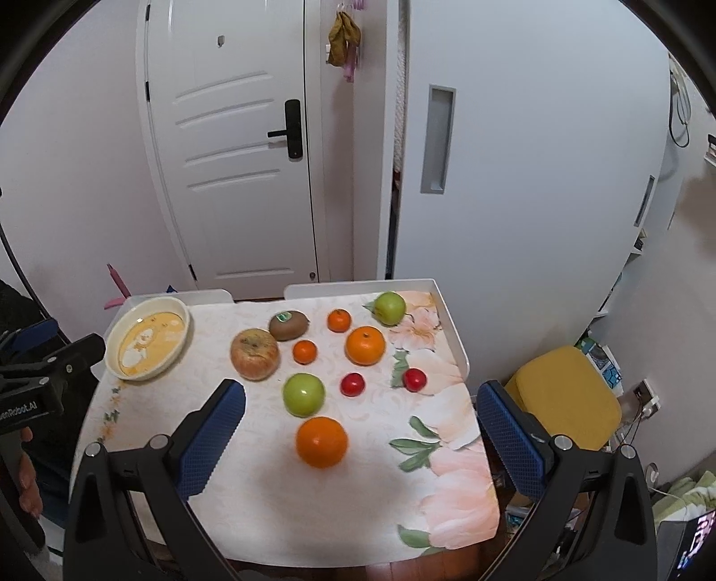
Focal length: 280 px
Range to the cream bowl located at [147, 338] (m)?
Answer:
About 0.406 m.
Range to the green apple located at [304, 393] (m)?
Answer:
About 0.311 m.
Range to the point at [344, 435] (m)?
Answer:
About 0.281 m.
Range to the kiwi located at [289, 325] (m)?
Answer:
About 0.410 m.
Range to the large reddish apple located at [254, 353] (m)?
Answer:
About 0.338 m.
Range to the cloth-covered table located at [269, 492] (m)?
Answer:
About 0.253 m.
